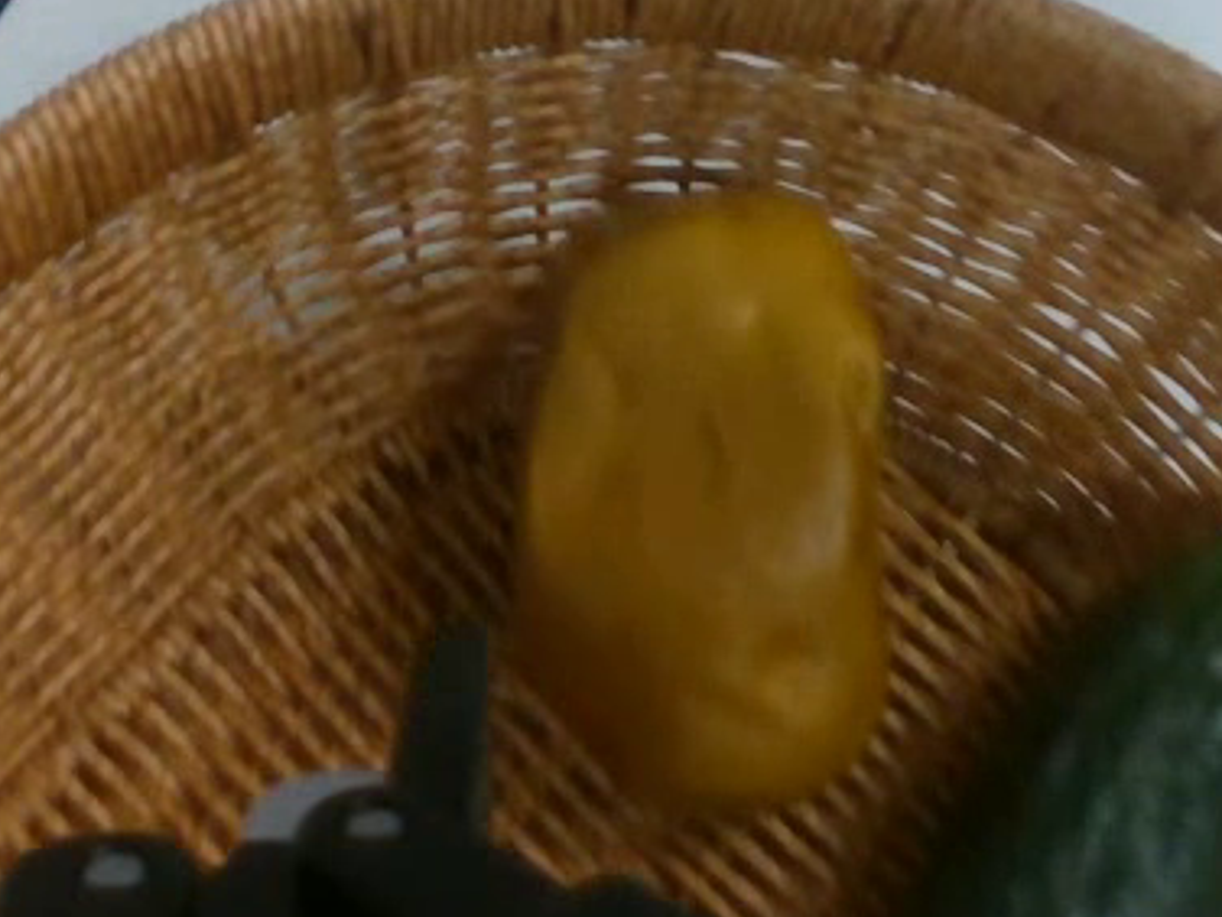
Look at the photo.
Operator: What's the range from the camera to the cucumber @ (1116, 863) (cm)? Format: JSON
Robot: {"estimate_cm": 26.1}
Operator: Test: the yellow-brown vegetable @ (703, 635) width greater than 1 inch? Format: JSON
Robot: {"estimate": true}
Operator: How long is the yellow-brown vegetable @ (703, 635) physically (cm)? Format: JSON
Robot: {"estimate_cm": 8.6}
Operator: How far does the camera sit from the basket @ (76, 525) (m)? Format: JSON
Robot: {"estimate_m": 0.303}
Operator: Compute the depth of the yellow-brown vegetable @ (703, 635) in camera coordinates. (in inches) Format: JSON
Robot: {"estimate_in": 10.4}
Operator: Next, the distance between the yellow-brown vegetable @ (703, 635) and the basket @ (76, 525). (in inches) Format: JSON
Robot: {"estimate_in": 4.0}
